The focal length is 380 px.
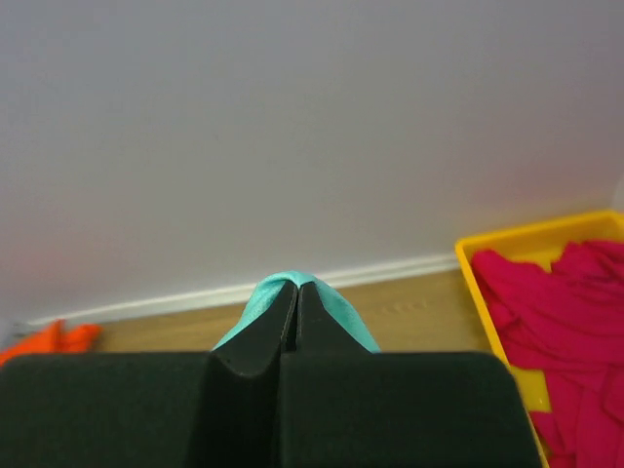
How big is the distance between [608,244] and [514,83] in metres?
0.309

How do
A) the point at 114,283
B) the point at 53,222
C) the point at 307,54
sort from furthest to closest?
the point at 114,283
the point at 53,222
the point at 307,54

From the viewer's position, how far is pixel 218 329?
69.8cm

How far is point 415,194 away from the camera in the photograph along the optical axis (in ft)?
1.856

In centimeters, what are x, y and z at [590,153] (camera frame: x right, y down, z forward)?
(37.2, -11.1, 51.0)

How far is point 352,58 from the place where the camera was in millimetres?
413

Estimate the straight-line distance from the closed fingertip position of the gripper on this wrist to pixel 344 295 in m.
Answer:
0.536

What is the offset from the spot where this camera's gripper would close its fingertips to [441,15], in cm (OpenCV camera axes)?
(13.3, -24.2, 23.2)

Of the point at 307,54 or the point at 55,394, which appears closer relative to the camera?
the point at 55,394

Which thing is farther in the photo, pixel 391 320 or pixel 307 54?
pixel 391 320

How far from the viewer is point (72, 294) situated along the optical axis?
30.26 inches

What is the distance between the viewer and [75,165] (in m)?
0.521

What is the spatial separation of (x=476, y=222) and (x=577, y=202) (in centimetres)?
14.9

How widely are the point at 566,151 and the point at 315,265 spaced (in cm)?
42.0

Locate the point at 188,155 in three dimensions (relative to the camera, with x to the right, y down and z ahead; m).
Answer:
(-0.168, -0.107, 0.509)

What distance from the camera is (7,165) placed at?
0.518 m

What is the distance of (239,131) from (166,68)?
0.351ft

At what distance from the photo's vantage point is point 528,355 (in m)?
0.526

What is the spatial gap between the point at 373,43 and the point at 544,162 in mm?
298

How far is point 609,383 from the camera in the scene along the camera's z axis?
0.474 metres

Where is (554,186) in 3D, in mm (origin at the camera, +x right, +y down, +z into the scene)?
(351, -72, 555)

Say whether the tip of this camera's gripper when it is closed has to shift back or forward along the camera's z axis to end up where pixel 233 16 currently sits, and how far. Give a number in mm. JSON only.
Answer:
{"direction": "forward", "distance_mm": 232}

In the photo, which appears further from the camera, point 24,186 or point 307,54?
point 24,186

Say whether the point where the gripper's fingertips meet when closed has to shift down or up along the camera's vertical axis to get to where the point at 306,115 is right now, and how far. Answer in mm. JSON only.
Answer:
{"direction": "up", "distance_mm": 166}

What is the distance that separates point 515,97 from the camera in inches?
17.63

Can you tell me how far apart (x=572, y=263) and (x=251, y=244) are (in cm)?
50.1

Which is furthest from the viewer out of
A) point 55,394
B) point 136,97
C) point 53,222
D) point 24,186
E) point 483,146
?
point 53,222
